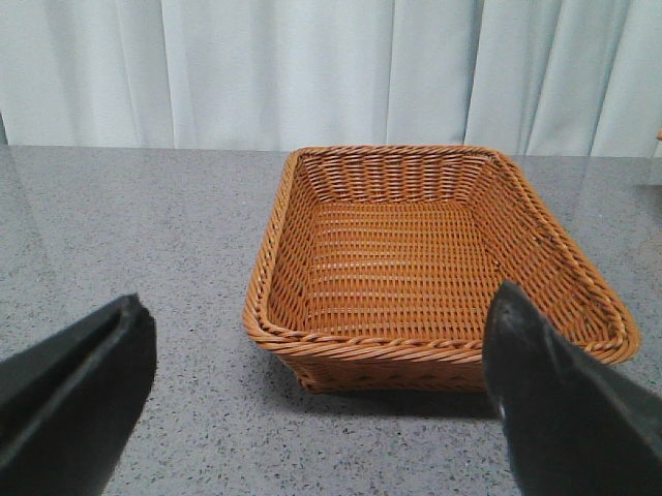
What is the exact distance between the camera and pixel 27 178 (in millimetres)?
668

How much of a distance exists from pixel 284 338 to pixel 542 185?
0.491 metres

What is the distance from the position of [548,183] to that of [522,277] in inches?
11.59

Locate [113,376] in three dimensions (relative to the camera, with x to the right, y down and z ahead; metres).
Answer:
(-0.036, 0.025, 0.083)

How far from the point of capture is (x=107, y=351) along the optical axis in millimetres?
81

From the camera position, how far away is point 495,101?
0.716m

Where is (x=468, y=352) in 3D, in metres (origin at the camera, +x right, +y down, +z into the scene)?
(0.077, 0.073, 0.289)

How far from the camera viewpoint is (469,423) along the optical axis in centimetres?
32.6

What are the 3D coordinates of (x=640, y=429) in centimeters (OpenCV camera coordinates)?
(3.9, 2.6, 6.5)

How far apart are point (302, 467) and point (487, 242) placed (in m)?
0.294

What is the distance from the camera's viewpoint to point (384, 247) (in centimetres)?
50.1

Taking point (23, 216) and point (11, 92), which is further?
point (11, 92)

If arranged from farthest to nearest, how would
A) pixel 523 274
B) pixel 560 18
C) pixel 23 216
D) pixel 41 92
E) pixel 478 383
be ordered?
pixel 41 92, pixel 560 18, pixel 23 216, pixel 523 274, pixel 478 383

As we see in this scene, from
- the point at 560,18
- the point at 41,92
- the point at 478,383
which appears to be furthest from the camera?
the point at 41,92

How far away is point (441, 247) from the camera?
49.9cm

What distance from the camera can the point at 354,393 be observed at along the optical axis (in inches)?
13.62

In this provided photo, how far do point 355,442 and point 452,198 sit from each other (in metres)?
0.345

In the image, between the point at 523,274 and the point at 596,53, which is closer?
the point at 523,274

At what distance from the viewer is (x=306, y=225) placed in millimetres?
508

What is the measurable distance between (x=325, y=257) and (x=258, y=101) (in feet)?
1.129

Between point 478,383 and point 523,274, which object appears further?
point 523,274

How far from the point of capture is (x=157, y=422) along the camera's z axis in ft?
1.065

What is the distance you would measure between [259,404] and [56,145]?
2.009 ft
